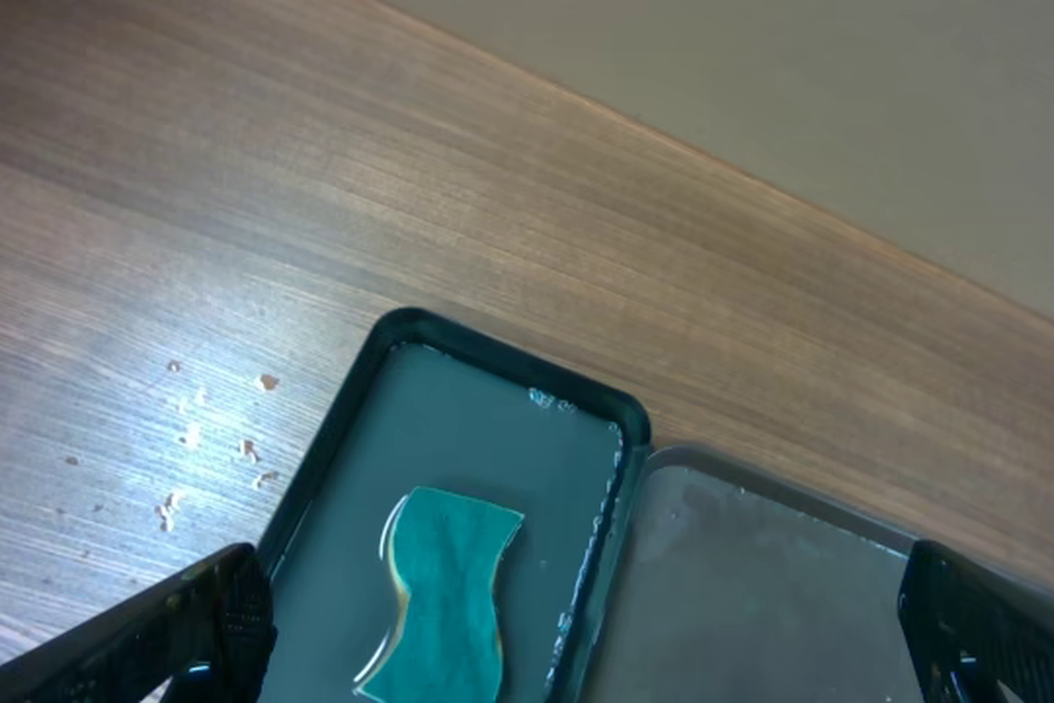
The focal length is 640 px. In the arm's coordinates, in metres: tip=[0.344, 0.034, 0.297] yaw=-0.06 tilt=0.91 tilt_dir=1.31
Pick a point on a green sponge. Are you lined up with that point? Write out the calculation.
Green sponge: at (453, 530)
Where the gripper would land, going straight down: (454, 620)
Error right in the image ≈ -0.005 m
Error up in the image ≈ 0.048 m
Image right, in the arm's axes = (cos(yaw), sin(yaw)) = (cos(-0.06), sin(-0.06)) = (0.998, -0.060)
Image up, in the arm's axes = (-sin(yaw), cos(yaw)) = (0.060, 0.998)
Move = error right × image right + error up × image up = -0.005 × (0.998, -0.060) + 0.048 × (0.060, 0.998) = (-0.002, 0.048) m
Goal = tip + move = (0.344, 0.034) + (-0.002, 0.048) = (0.342, 0.082) m
Distance to move = √((-0.002)² + 0.048²) = 0.048 m
Lined up (within 0.02 m)? 0.048 ≥ 0.02, so no
